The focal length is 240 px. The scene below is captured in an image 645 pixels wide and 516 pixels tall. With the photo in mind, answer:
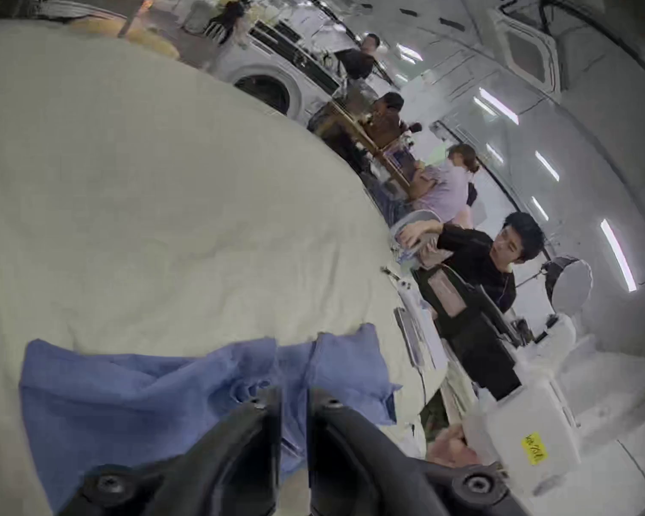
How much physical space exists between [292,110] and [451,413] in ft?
7.193

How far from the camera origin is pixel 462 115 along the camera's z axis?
245.84 inches

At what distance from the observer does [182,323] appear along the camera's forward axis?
194 mm

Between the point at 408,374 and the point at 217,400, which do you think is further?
the point at 408,374

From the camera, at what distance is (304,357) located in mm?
279

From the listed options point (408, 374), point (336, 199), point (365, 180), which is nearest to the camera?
point (408, 374)

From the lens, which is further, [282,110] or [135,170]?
[282,110]

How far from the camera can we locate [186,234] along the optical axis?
0.826ft

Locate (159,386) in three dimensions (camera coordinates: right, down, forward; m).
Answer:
(-0.122, 0.097, 0.138)

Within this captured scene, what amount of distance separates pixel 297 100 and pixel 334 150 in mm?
1118

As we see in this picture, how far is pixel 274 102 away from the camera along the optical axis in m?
1.147

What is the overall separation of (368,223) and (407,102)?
6.532 meters

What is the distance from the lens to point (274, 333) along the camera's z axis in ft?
0.899

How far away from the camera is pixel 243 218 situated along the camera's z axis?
13.72 inches

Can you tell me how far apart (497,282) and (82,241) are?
133.8 centimetres

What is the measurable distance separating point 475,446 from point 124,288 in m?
0.340

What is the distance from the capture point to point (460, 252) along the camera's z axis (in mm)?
1107

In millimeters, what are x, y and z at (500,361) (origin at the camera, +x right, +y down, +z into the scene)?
(133, 70, 138)

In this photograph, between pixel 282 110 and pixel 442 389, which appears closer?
pixel 282 110

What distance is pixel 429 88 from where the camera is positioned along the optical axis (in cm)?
520.7

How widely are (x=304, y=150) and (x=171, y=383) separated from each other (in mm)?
835

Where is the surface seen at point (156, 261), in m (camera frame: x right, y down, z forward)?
(-0.165, 0.000, 0.205)

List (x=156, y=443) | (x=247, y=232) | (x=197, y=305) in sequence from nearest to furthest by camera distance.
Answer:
(x=156, y=443) → (x=197, y=305) → (x=247, y=232)
